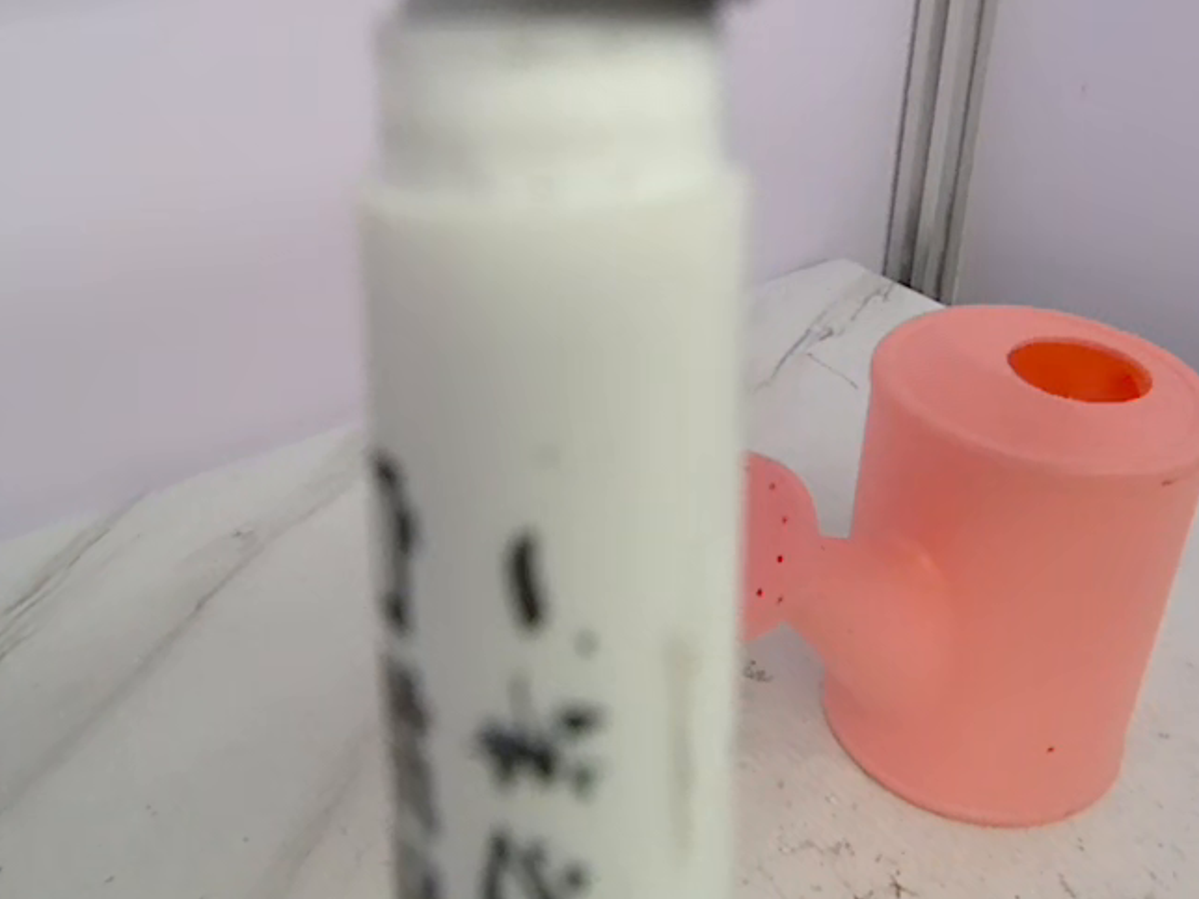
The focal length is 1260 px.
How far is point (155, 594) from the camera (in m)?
0.458
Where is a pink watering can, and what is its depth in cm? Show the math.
Pixel: (1015, 577)
Edge pixels: (882, 784), (1029, 308)
Apparent span = sqrt((1029 - 882)^2 + (784 - 308)^2) = 498 px
Real span: about 14.2 cm
Depth = focal length * real span / apparent span = 1260 * 14.2 / 498 = 35.9 cm
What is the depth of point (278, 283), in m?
0.517
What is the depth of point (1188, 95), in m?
0.603
